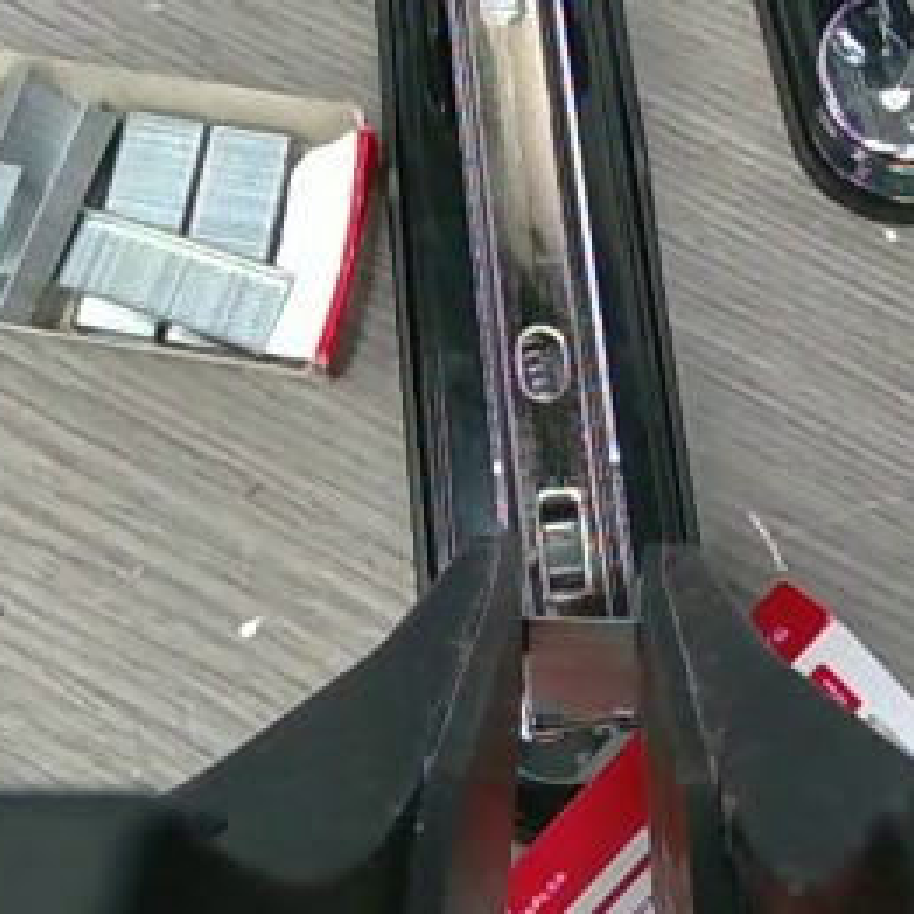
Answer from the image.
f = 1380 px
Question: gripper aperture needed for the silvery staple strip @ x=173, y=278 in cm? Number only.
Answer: 1.2

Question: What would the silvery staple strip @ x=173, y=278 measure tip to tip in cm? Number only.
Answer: 3.3

